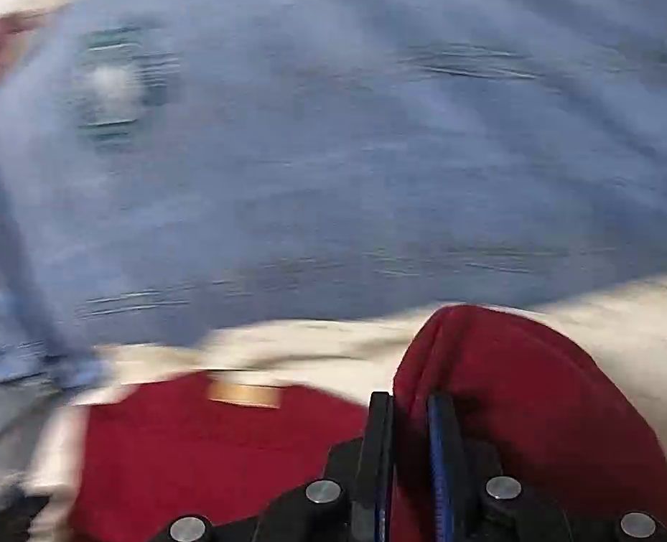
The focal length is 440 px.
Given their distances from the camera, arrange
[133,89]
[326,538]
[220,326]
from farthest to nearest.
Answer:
1. [220,326]
2. [133,89]
3. [326,538]

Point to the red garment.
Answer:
(505, 372)

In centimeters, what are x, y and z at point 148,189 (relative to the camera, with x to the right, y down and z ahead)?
(-20.2, -8.8, 44.4)

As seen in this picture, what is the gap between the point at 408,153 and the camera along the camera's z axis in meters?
0.341

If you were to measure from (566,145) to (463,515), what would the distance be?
300mm

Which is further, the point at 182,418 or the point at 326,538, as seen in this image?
the point at 182,418

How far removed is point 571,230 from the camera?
1.025 ft

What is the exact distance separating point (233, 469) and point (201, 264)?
22.0 centimetres

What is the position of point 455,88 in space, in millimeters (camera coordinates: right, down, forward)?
(88, -139, 303)

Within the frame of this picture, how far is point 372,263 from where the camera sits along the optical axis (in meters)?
0.390

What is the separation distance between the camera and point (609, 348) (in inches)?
10.86

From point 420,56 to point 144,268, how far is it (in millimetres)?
372

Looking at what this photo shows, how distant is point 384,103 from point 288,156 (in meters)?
0.098

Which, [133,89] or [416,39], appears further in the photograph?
[133,89]

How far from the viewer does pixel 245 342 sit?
1.459 ft

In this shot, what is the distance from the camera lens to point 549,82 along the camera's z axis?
0.272 metres

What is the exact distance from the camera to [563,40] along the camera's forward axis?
0.851 ft

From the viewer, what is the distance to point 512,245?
1.110ft
